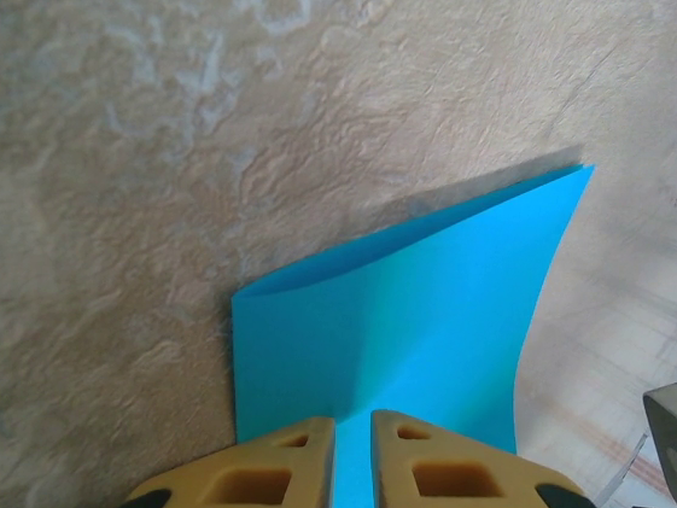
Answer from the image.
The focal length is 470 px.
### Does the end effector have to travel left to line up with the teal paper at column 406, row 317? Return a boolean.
false

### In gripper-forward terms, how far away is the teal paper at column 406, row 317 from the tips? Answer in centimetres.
0.9

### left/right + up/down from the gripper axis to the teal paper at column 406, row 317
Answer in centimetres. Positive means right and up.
[1.1, 2.1]

